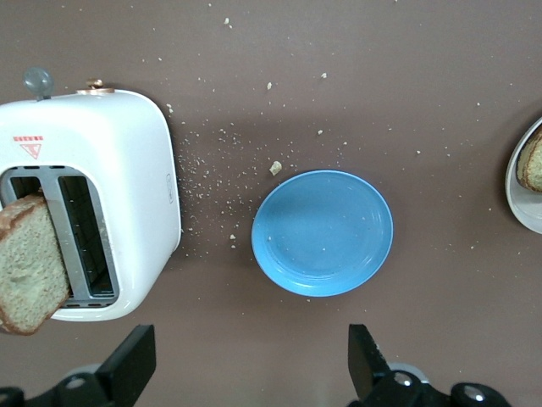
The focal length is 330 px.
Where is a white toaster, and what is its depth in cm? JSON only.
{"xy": [110, 161], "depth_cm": 28.3}
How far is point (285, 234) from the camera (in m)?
0.48
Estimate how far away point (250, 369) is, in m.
0.58
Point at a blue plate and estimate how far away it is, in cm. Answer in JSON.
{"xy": [322, 233], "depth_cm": 47.5}
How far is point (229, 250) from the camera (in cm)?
49.2
